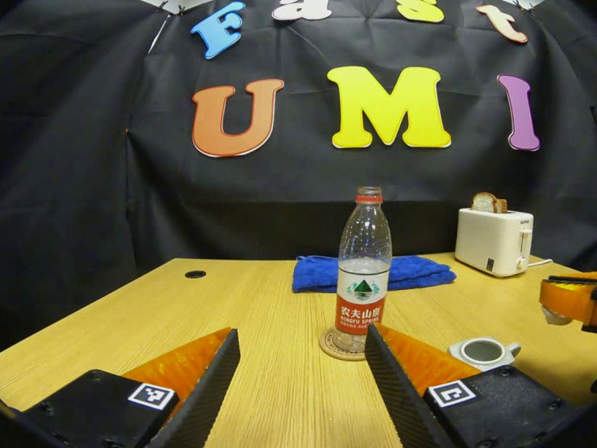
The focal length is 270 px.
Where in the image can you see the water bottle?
(363, 272)

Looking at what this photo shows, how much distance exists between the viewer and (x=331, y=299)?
458mm

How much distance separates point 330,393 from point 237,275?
1.405ft

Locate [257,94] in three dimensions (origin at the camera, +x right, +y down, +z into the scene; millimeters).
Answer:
(-122, -432, 670)

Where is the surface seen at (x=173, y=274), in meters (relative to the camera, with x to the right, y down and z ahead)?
(-0.316, 0.145, 0.590)

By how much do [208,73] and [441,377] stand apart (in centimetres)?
94.7

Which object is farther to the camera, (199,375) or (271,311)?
(271,311)

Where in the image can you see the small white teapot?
(483,350)

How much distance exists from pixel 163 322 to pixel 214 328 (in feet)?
0.297

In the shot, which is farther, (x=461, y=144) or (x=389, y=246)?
(x=461, y=144)

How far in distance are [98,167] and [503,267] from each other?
111.4 cm

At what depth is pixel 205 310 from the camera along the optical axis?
0.404m

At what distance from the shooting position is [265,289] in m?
0.508

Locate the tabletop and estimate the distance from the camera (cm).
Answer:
(243, 309), 41.9 cm

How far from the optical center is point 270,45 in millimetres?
648

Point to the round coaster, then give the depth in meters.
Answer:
(340, 353), 0.279 meters

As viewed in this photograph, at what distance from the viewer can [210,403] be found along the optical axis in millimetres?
82

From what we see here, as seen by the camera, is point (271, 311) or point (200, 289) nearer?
point (271, 311)

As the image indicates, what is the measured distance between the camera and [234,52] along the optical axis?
0.667 m

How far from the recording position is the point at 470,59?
1.793ft

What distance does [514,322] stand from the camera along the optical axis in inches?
10.61
